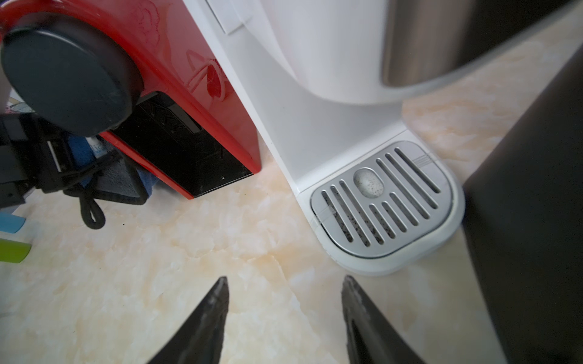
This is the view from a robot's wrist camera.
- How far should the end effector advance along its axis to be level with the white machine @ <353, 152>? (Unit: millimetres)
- Approx. 115 millimetres.
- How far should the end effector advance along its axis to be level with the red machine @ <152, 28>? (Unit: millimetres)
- Approx. 130 millimetres.
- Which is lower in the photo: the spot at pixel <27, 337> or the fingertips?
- The spot at pixel <27, 337>.
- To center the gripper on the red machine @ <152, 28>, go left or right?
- Left.
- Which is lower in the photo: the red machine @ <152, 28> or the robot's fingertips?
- The robot's fingertips.
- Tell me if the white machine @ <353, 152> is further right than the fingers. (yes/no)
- Yes.
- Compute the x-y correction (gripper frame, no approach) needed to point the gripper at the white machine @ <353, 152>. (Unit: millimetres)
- Right 62 millimetres / up 21 millimetres.
